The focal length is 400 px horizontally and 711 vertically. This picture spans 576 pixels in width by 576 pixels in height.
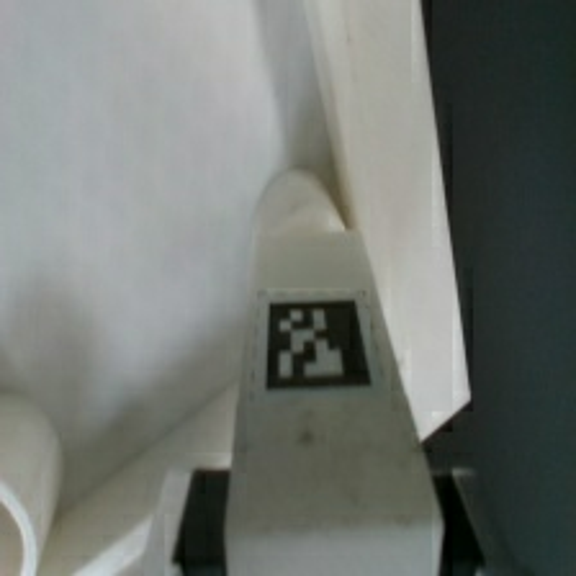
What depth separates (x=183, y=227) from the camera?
143 mm

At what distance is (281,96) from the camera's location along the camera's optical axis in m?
0.138

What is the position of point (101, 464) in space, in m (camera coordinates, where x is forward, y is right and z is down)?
(0.158, -0.074, 0.039)

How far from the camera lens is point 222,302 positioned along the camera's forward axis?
0.495 feet

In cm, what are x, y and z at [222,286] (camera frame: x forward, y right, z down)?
(15.0, -2.6, 0.1)

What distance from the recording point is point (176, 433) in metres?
0.156

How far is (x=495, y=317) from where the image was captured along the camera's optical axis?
0.565ft

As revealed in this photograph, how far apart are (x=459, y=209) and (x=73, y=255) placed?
0.467 feet

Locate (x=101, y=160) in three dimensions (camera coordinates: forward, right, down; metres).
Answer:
(0.135, -0.063, -0.023)

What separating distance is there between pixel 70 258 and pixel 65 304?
10 mm

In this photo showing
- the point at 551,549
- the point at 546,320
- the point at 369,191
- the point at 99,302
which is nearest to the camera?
the point at 369,191

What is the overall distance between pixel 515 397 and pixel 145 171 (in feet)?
0.539

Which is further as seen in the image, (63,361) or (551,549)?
(551,549)

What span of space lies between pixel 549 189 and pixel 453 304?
6.0 cm

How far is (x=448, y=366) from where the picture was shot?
143 millimetres

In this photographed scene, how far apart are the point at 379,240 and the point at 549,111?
0.082 metres

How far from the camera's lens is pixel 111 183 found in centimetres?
13.7

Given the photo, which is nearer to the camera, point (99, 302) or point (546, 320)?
point (99, 302)

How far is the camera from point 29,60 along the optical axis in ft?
0.415

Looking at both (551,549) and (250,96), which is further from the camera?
(551,549)

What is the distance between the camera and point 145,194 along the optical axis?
0.139 meters

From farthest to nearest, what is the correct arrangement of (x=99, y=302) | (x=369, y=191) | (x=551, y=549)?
(x=551, y=549)
(x=99, y=302)
(x=369, y=191)
